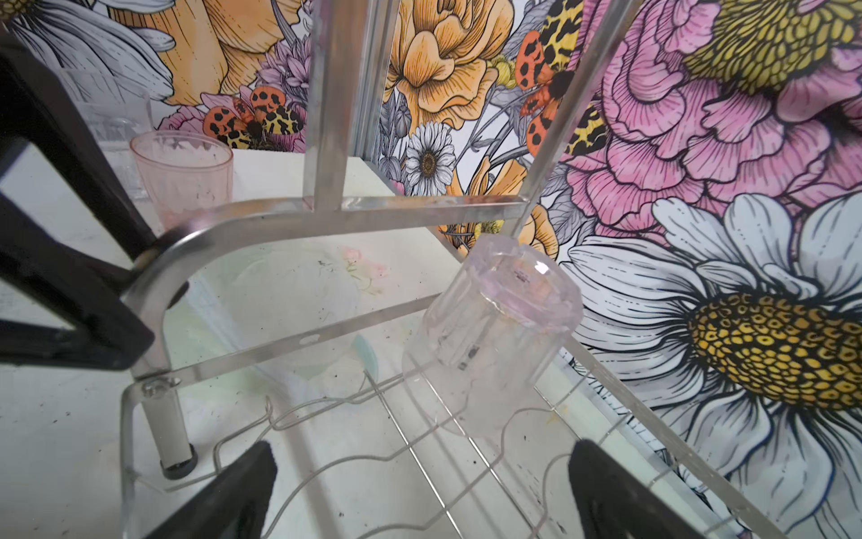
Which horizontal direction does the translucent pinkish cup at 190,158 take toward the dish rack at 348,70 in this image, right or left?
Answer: right
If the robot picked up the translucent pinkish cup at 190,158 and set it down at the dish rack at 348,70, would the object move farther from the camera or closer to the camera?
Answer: closer
